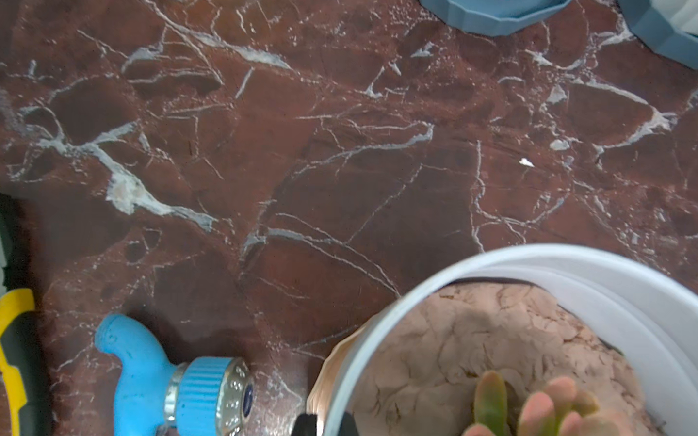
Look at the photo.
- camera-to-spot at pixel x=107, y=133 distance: 0.190 m
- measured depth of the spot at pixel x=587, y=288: 0.109 m
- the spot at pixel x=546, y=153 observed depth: 0.227 m
